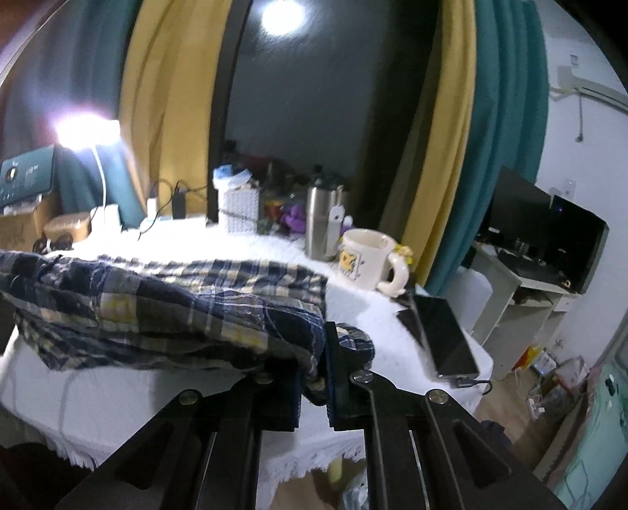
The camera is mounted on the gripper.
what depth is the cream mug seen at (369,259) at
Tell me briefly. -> Roughly 0.397m from the viewpoint.
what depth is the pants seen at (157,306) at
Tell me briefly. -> Roughly 0.076m from the viewpoint.
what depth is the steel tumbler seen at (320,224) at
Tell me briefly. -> Roughly 0.464m from the viewpoint.
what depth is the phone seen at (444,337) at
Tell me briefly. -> Roughly 0.295m from the viewpoint.
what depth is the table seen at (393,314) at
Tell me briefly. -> Roughly 0.365m from the viewpoint.
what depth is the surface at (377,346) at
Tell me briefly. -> Roughly 0.300m from the viewpoint.
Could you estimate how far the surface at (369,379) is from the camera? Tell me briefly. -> It's 0.078m away.
